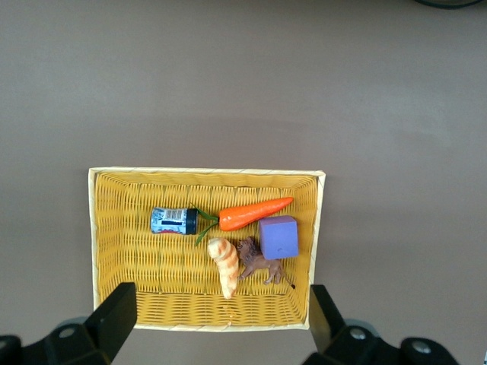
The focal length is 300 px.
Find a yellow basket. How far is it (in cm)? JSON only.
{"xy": [173, 273], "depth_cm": 56.6}
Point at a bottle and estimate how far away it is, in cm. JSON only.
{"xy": [166, 220], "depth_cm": 50.3}
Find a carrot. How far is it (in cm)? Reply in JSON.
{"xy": [233, 218], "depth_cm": 52.2}
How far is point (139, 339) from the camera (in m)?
0.582
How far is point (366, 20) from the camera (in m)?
0.519
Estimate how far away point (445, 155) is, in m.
0.559
